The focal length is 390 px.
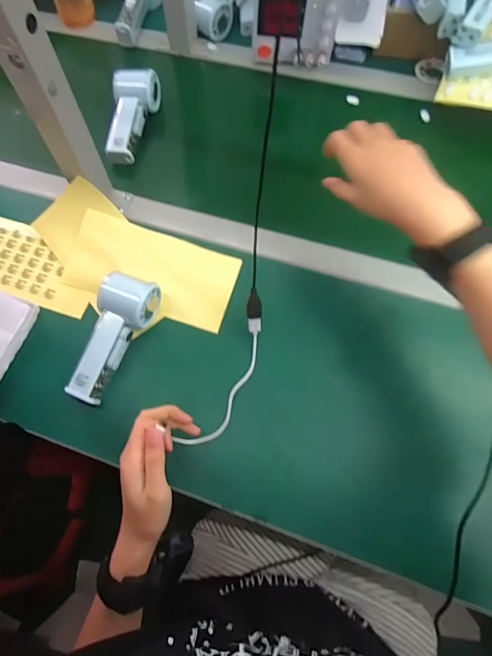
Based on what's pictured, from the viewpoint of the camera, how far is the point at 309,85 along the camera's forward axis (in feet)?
2.19

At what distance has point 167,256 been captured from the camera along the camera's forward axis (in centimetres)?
51.9

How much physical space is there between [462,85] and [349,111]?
6.47 inches

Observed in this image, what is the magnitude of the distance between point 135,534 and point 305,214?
659 mm

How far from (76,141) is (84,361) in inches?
10.05

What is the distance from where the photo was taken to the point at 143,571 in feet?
1.25

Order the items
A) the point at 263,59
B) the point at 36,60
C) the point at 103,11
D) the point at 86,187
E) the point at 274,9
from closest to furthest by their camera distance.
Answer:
the point at 36,60 < the point at 86,187 < the point at 274,9 < the point at 263,59 < the point at 103,11

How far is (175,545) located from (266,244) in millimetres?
412

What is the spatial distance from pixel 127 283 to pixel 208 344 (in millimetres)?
121

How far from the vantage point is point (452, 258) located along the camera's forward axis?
13.71 inches

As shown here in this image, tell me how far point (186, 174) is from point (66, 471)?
0.78 meters

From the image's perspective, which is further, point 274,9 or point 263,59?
point 263,59

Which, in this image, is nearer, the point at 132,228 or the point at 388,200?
the point at 388,200

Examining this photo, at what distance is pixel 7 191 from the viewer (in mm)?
587

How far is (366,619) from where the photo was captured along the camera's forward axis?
1.671ft

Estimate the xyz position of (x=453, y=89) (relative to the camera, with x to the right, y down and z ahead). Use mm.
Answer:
(292, -345, 574)

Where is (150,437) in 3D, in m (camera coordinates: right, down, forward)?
(-0.091, 0.099, 0.366)

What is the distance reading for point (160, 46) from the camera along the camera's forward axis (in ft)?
2.19

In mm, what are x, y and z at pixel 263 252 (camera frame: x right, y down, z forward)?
(23, -119, 605)

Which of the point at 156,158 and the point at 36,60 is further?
the point at 156,158

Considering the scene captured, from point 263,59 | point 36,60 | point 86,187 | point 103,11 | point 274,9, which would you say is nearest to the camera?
point 36,60

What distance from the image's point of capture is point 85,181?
0.49 m

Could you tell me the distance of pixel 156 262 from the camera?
51.5 cm
